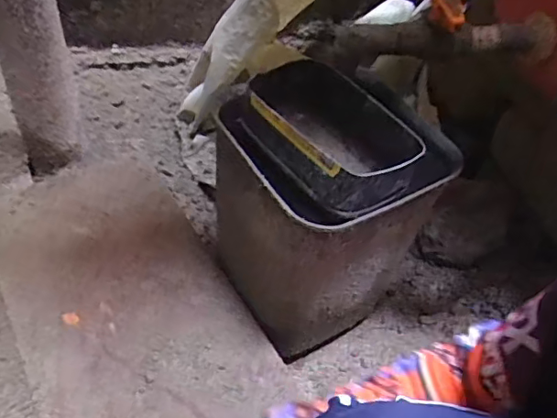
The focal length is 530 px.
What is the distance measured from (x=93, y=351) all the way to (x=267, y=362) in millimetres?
211

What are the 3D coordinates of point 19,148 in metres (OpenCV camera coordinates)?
(-0.430, -0.101, 0.896)

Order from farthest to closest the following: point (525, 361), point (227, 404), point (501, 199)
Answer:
1. point (501, 199)
2. point (227, 404)
3. point (525, 361)

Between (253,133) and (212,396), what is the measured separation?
1.007ft

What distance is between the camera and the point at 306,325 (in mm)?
674

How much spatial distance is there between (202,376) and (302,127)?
32.5 centimetres

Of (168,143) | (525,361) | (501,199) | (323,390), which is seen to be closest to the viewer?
(525,361)

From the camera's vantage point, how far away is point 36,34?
735mm

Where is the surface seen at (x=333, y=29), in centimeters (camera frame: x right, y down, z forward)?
(11.9, -38.9, 115.8)

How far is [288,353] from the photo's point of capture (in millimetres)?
715

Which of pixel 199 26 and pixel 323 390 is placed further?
pixel 199 26

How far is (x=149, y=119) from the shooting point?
3.437 feet

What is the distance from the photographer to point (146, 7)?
3.466 ft

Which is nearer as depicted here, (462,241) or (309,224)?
(309,224)

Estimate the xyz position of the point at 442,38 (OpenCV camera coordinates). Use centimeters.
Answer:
(19.0, -19.6, 61.2)

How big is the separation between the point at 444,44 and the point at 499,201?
320mm

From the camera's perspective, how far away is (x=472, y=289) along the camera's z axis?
0.824 metres

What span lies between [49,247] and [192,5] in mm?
580

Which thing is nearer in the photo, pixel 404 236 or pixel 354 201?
pixel 354 201

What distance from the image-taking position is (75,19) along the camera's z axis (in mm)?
1050

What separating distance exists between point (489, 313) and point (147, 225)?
21.00 inches

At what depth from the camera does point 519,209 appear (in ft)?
2.734

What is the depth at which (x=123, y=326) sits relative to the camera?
0.680 metres
